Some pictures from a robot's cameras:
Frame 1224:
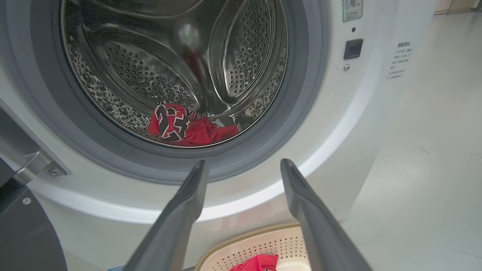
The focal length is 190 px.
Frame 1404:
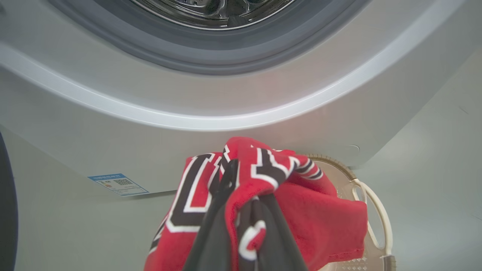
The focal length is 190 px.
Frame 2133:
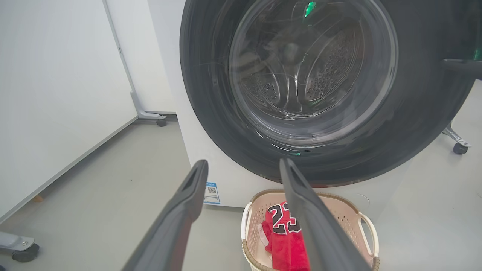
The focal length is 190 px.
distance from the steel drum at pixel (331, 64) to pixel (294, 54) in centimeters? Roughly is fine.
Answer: about 8 cm
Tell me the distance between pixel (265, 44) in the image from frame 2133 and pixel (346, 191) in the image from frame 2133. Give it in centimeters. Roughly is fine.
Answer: about 42 cm
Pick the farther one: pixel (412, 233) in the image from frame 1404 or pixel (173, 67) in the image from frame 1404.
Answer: pixel (412, 233) in the image from frame 1404
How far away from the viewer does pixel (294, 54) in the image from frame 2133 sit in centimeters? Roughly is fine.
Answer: about 38 cm
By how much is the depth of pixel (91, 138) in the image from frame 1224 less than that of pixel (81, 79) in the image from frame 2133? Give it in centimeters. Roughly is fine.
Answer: 48 cm
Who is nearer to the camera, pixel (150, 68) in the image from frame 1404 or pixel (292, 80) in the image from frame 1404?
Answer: pixel (150, 68) in the image from frame 1404
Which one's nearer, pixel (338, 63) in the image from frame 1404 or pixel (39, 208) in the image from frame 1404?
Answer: pixel (338, 63) in the image from frame 1404
